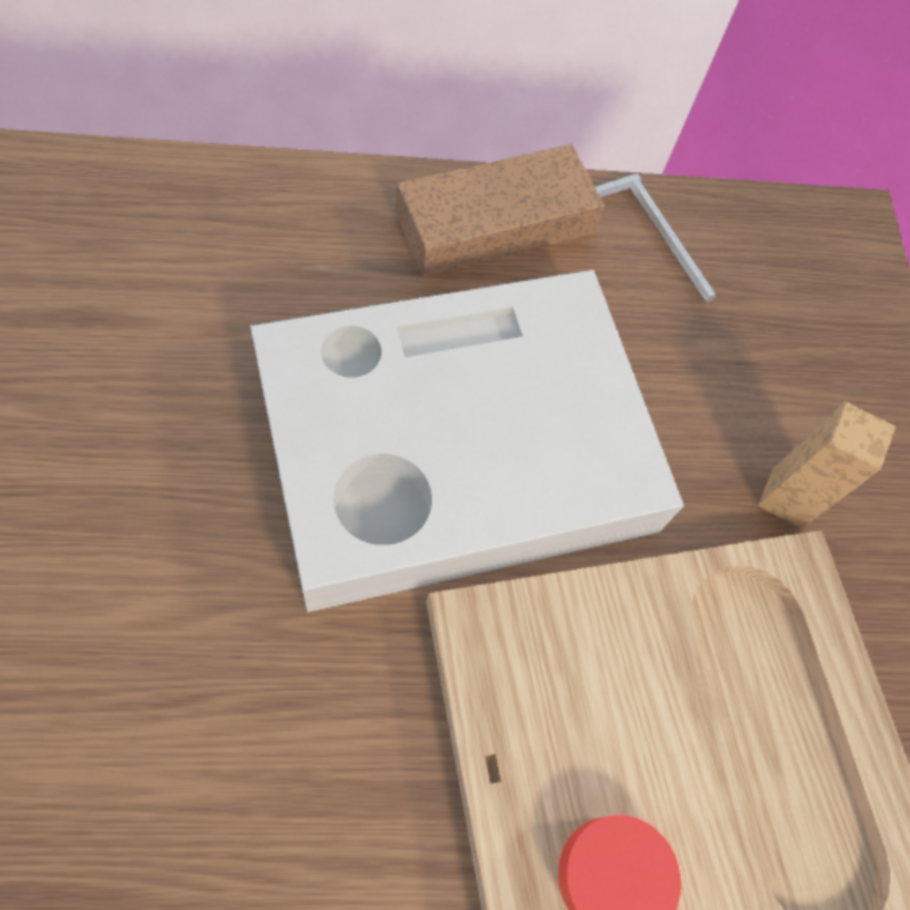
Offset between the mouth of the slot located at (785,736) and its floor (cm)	1.1 cm
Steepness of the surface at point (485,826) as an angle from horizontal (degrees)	0°
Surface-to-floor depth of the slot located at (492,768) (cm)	0.8 cm
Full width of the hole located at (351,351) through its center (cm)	2.7 cm
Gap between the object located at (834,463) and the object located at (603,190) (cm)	9.7 cm
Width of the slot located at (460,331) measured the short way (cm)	1.7 cm
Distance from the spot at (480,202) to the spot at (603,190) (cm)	7.9 cm
